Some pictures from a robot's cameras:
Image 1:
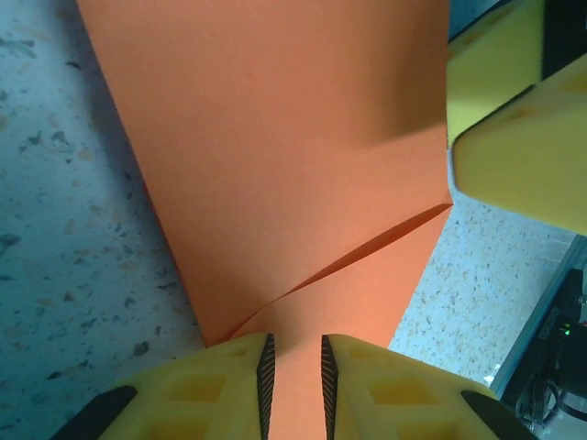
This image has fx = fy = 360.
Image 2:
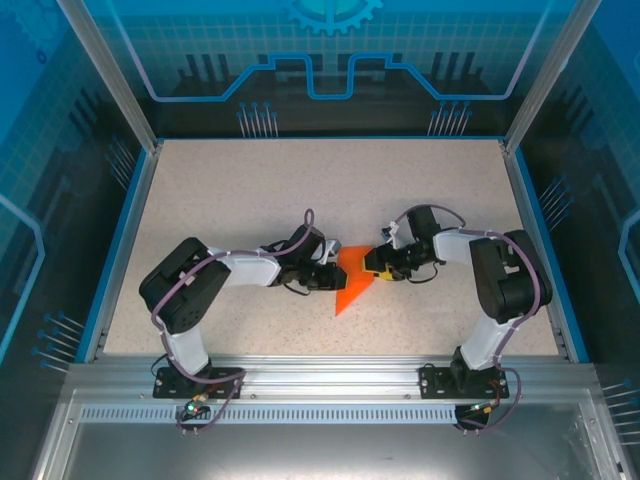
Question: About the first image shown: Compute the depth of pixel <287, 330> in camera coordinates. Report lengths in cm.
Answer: 10.5 centimetres.

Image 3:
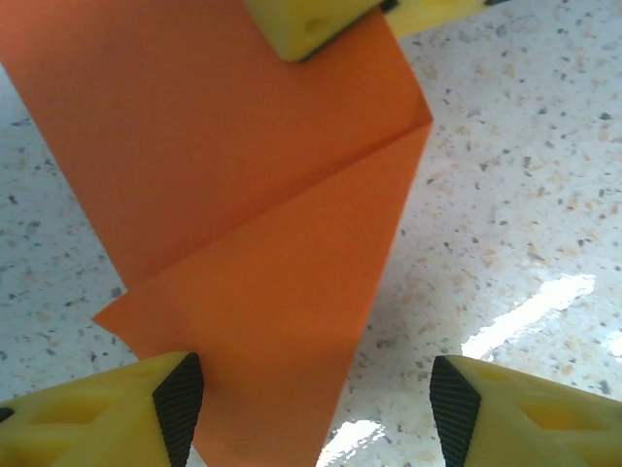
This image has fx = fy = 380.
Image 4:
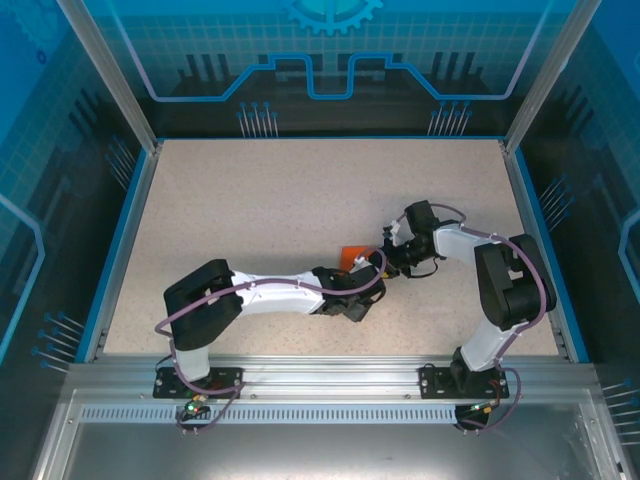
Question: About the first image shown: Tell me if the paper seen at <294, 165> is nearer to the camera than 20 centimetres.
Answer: Yes.

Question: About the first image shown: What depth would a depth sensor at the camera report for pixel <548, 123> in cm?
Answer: 6.9 centimetres.

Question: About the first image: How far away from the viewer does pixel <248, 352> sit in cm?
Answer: 7.7 centimetres.

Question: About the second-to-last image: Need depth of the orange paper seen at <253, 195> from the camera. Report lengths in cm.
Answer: 11.5 centimetres.

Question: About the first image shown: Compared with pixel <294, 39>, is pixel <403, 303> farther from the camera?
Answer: Yes.

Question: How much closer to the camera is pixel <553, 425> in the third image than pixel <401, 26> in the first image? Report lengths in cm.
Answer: 4.4 centimetres.

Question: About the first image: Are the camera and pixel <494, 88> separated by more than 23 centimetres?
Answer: No.

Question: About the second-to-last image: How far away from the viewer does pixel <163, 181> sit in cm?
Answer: 11.9 centimetres.

